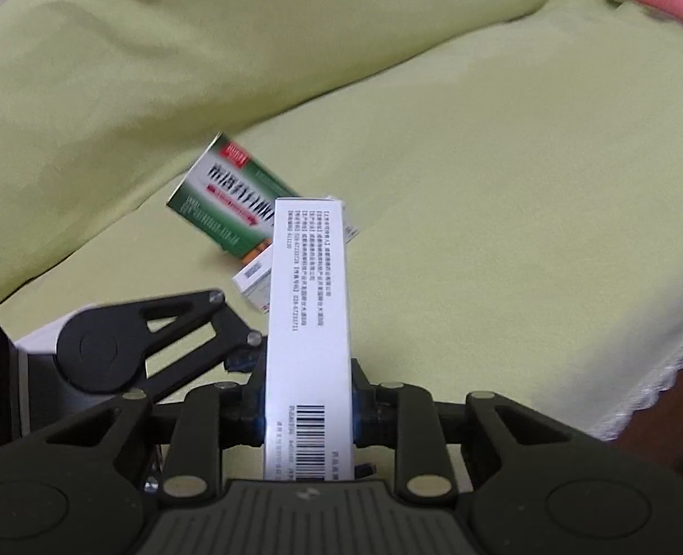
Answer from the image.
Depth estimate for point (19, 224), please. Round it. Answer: 55 cm
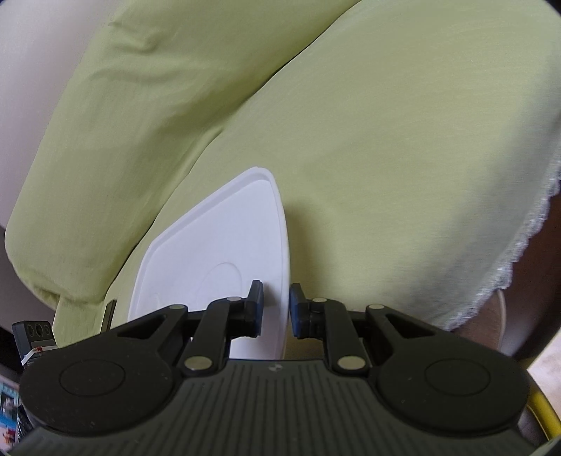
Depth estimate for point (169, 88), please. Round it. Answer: 51 cm
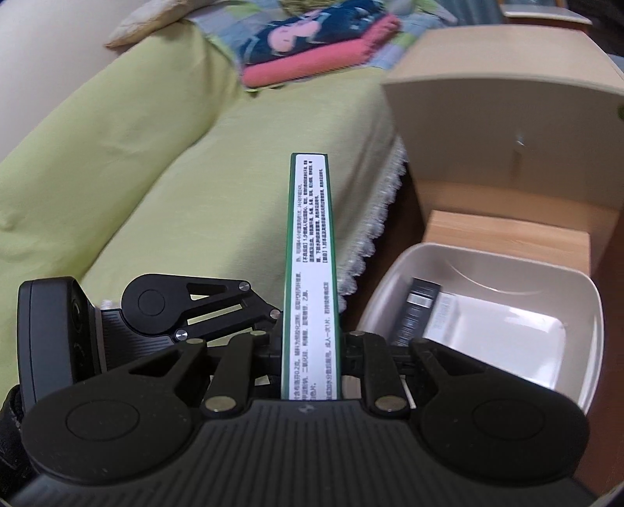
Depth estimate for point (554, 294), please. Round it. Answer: 27 cm
